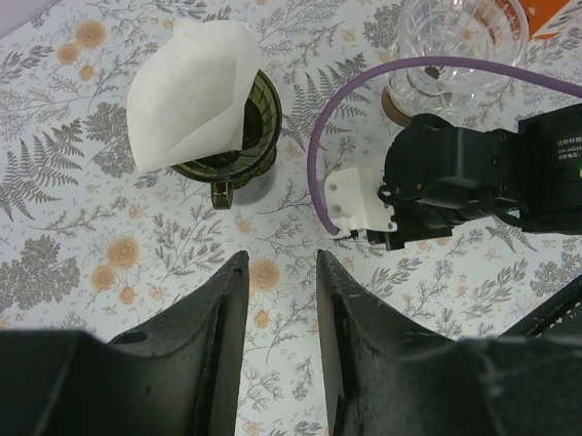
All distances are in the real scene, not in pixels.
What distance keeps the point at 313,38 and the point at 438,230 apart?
1.037ft

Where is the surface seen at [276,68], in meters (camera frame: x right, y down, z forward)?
(-0.020, -0.203, 0.538)

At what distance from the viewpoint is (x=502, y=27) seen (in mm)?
334

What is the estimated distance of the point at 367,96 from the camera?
0.535 m

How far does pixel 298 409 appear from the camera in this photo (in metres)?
0.497

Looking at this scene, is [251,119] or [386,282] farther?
[386,282]

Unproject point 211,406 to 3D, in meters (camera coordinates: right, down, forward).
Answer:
(-0.015, 0.035, 0.074)

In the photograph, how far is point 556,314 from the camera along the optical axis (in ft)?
1.676

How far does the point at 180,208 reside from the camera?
51.8cm

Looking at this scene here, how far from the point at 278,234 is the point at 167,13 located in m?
0.341

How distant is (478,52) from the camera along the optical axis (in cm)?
35.3

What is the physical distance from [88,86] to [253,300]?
36.1 cm

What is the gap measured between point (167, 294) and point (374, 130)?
1.119ft

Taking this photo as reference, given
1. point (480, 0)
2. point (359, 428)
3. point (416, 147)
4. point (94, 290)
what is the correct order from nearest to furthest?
point (359, 428) < point (416, 147) < point (480, 0) < point (94, 290)

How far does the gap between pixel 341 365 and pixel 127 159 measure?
1.664 feet

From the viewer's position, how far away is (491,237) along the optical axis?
0.519m

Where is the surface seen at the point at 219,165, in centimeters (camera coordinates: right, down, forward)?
(-6.2, -4.5, 34.3)

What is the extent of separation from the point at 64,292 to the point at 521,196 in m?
0.515

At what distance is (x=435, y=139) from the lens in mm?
273

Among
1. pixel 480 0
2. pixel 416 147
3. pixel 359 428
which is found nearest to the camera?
pixel 359 428

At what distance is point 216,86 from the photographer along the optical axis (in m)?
0.297

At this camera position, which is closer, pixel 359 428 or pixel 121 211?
pixel 359 428
